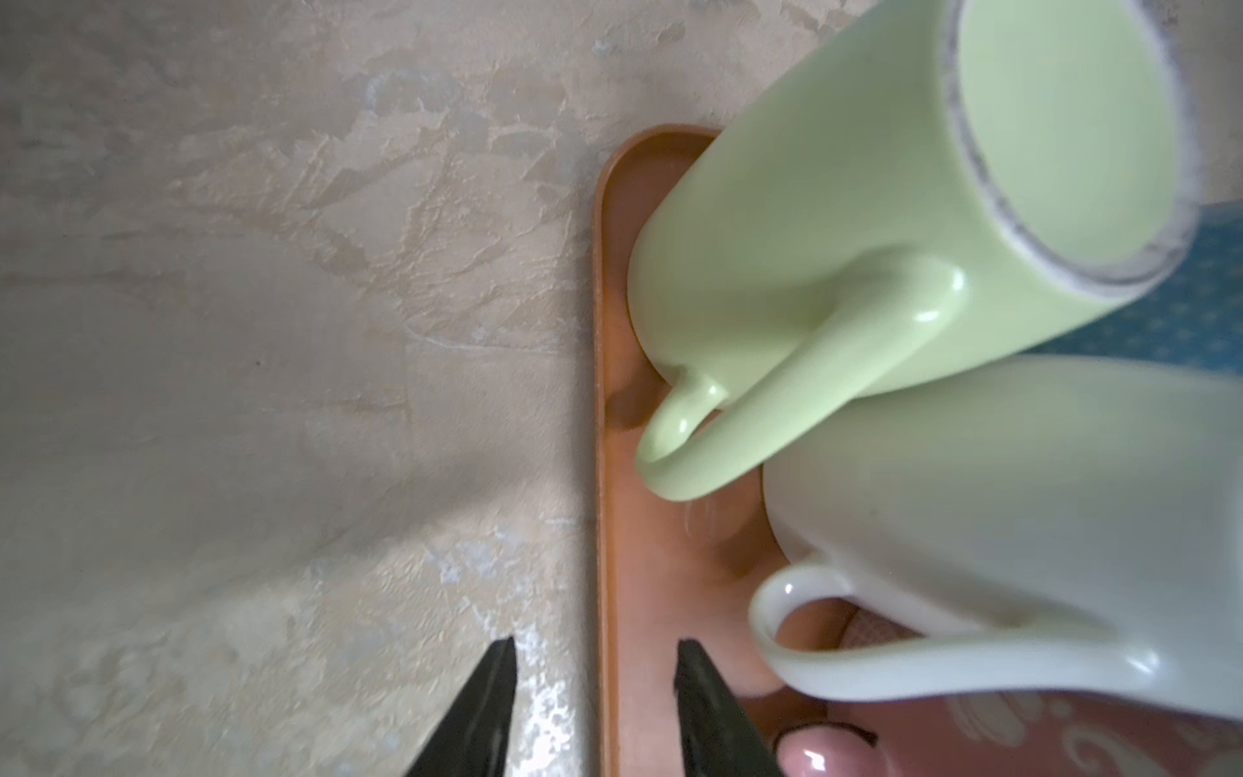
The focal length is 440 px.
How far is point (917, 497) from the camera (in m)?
0.11
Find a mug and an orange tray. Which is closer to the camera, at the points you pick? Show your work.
Mug: pixel (942, 198), depth ≈ 6.3 cm
Orange tray: pixel (688, 557), depth ≈ 15.6 cm
Comparison: 6.3 < 15.6
Closer to the camera: mug
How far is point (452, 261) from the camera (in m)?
0.15
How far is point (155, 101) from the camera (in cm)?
13.0
